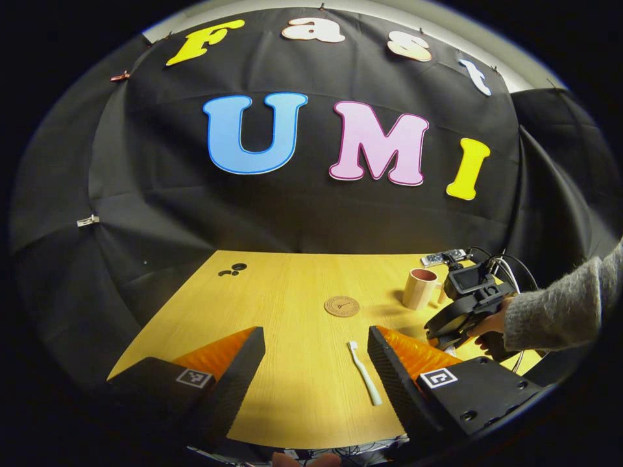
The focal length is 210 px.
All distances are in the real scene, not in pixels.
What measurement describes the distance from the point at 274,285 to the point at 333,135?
0.55 metres

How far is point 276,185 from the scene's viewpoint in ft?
2.14

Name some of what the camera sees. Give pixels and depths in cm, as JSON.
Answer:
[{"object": "light wooden desktop", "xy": [291, 298], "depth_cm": 52.5}]

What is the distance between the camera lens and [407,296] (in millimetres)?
482

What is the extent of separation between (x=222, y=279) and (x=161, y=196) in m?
0.41

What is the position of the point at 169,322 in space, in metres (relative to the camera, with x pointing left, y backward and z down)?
(0.344, -0.368, 0.238)

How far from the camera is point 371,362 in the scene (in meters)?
0.31

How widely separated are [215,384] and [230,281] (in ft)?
1.85

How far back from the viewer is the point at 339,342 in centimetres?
37.0

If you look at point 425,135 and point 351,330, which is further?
point 425,135

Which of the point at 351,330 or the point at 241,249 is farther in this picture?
the point at 241,249

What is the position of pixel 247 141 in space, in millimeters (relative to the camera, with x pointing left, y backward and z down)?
(198, -564, -322)

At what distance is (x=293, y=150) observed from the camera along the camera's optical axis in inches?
23.40

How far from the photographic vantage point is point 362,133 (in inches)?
22.92

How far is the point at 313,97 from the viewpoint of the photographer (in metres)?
0.52

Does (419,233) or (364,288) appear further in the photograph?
(419,233)

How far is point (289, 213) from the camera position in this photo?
27.87 inches

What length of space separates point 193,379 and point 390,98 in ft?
2.70
